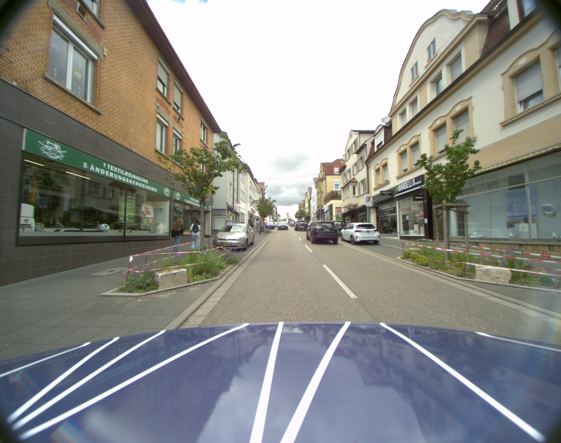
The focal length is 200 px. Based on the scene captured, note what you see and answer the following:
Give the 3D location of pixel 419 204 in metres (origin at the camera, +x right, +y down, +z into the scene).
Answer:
(10.99, -1.50, 15.64)

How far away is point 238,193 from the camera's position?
30.0 m

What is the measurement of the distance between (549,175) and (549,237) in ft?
7.55

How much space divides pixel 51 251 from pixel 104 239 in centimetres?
162

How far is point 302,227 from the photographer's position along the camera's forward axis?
29280mm

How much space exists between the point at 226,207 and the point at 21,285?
16.9 m

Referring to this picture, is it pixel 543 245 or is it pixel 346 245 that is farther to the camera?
pixel 346 245

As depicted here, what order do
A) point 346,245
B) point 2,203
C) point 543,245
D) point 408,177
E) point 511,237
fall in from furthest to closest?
point 408,177, point 346,245, point 511,237, point 543,245, point 2,203

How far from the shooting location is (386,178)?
18.0 m

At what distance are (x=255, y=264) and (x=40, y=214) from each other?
7.64 m

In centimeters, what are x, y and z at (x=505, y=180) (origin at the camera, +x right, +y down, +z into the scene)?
(991, -189, 871)

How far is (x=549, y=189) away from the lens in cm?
729

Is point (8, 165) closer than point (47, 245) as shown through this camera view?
Yes

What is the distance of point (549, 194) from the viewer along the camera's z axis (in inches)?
287

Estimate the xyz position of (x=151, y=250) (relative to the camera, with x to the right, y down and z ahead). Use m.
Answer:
(-6.29, 1.29, 9.54)

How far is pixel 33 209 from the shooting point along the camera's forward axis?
6.25m

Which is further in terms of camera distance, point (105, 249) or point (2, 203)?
point (105, 249)

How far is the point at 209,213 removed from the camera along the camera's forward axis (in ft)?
56.1

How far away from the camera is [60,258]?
5.67 m

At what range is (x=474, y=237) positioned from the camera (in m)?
9.67

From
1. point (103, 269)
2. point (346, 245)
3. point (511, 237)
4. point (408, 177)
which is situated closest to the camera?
point (103, 269)

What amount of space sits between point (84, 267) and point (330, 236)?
10.9m

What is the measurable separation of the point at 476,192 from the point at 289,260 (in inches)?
405
